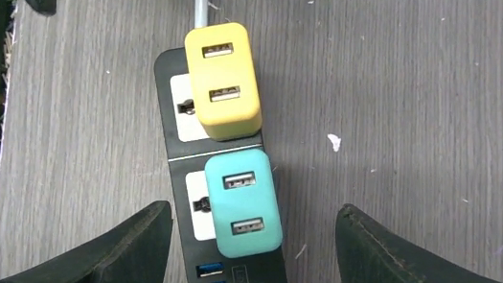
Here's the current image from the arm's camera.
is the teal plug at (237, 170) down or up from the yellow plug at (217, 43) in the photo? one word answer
down
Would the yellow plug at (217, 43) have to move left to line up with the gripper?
no
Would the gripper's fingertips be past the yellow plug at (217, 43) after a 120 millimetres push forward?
yes
